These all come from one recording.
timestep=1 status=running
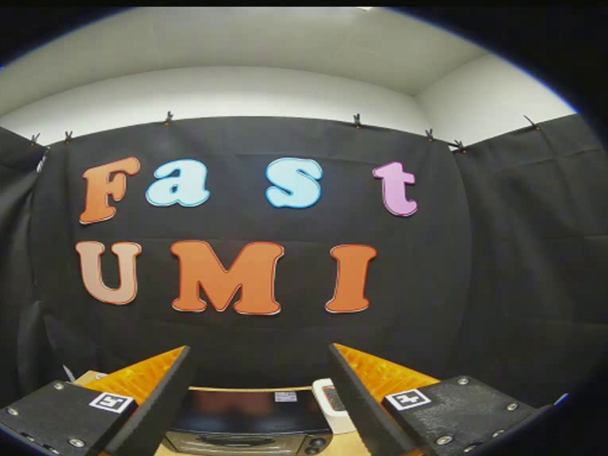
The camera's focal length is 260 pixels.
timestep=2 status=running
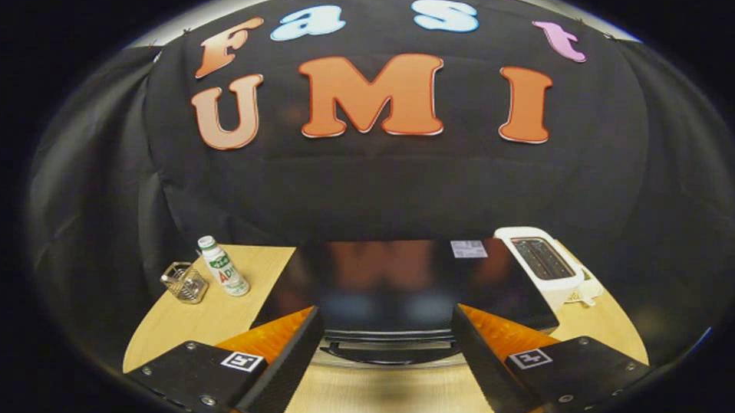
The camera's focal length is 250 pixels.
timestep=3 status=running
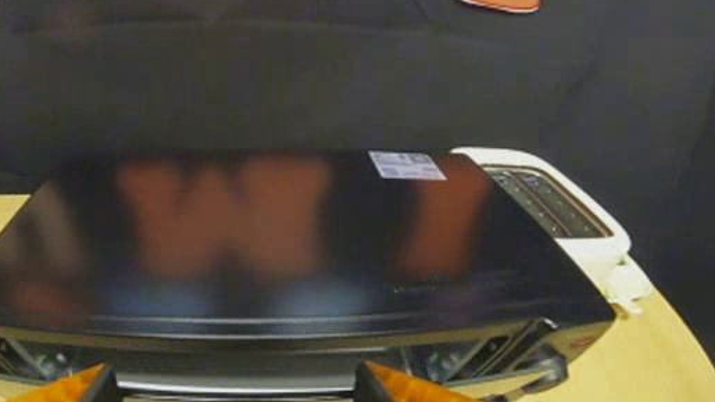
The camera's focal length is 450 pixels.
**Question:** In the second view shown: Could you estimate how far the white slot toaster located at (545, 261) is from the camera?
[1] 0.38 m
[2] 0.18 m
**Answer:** 1

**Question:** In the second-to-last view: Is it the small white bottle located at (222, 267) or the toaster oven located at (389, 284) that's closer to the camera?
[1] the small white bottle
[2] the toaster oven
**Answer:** 2

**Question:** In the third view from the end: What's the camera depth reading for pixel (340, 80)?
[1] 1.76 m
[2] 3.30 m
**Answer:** 1

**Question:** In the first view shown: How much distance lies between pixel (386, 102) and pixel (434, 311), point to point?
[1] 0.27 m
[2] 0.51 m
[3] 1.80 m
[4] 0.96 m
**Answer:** 3

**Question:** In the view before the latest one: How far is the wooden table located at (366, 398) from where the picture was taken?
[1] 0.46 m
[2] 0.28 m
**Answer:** 2

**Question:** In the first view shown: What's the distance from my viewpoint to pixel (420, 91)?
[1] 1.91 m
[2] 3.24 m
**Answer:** 1

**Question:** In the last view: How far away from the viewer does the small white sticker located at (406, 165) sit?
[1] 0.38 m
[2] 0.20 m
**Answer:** 1

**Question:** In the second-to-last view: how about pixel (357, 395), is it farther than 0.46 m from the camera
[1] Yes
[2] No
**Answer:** 2

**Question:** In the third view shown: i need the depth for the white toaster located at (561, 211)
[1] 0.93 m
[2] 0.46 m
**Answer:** 2

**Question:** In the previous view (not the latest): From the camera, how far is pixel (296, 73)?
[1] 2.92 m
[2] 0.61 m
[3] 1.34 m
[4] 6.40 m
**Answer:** 2

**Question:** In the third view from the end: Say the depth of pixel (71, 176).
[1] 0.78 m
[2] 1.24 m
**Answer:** 1

